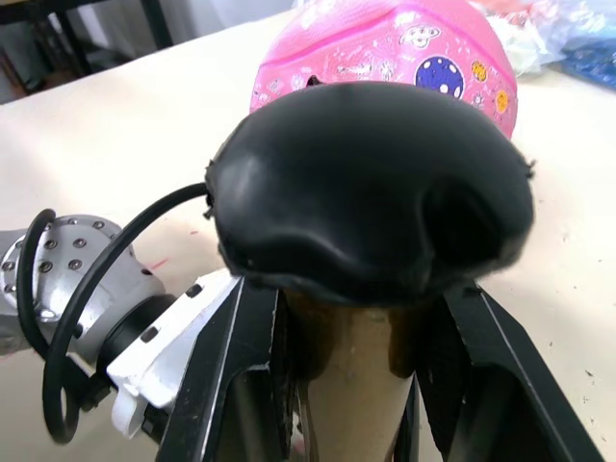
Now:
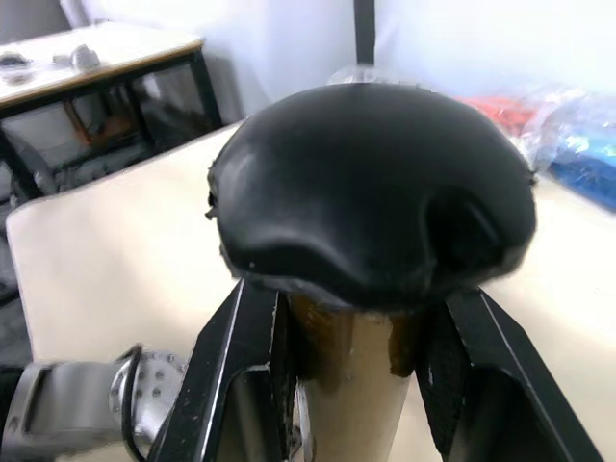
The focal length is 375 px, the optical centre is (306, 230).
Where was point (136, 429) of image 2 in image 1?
[42, 314]
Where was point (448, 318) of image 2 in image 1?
on the gripper
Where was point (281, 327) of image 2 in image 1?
on the gripper
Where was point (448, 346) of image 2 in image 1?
on the gripper
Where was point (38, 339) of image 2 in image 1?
out of view
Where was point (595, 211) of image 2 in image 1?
[612, 95]
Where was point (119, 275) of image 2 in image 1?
[49, 186]
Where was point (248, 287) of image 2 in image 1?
on the gripper
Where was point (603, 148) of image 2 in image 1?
out of view
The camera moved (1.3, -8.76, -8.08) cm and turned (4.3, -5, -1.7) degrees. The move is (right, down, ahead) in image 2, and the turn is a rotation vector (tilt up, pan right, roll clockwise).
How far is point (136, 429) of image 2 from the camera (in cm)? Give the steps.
In image 1: (42, 314)
Lens distortion: small
Without the rotation = (42, 314) rotated by (-4.3, 5, 1.7) degrees = (81, 331)
Shift in y = 331 − 429 = -98 px
Pixels from centre = 331 − 230 = 101 px
Depth = (focal length × move down − pixels from centre × move ahead) ÷ shift = (375 × (-8.76) − 101 × (-8.08)) ÷ (-98) = (-3285 − (-816.08)) ÷ (-98) = -2468.92 ÷ (-98) = 25.2 cm
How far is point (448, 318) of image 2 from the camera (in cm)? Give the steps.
In image 1: it moves with the camera, so can't triangulate
Depth by eye ≈ 6.5 cm
